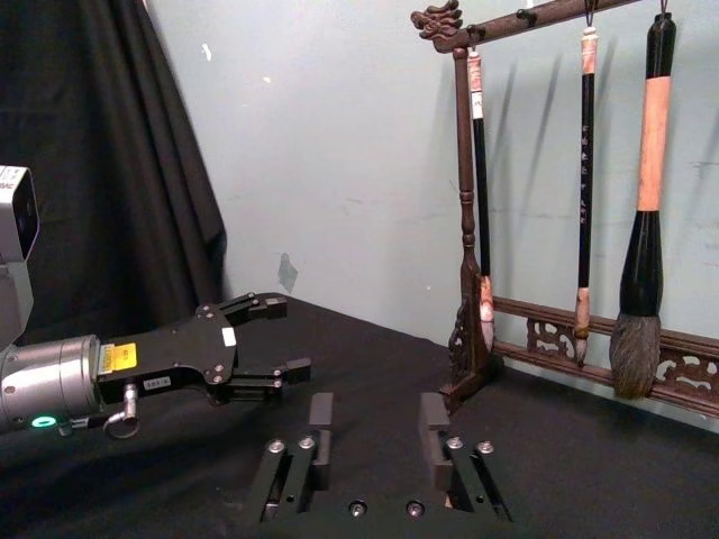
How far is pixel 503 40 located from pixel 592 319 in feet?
0.840

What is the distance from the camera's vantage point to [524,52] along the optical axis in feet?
1.264

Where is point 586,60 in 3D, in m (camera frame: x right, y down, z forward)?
(0.151, -0.138, 0.287)

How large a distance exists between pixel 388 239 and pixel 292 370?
0.980 feet

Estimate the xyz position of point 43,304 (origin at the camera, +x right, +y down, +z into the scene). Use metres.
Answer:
(-0.574, 0.064, 0.802)

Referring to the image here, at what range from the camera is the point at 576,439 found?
370mm

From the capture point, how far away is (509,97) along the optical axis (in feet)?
1.335

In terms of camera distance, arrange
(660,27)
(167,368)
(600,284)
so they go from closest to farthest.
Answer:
(660,27), (167,368), (600,284)

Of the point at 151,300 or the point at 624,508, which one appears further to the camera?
the point at 151,300

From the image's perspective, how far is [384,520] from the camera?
0.100m

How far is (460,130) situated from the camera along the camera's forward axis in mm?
368

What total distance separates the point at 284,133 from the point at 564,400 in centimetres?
53.2

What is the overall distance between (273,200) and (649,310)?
60.2cm

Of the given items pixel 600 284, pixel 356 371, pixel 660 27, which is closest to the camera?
pixel 660 27

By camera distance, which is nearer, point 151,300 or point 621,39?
point 621,39

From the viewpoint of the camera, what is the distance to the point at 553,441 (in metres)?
0.371

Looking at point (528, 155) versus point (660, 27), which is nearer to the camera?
point (660, 27)

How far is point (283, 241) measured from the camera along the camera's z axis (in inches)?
30.90

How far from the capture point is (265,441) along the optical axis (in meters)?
0.420

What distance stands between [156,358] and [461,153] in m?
0.289

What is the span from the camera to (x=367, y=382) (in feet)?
1.636

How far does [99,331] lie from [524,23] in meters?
0.891

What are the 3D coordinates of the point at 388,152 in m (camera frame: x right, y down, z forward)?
(0.038, -0.145, 0.544)
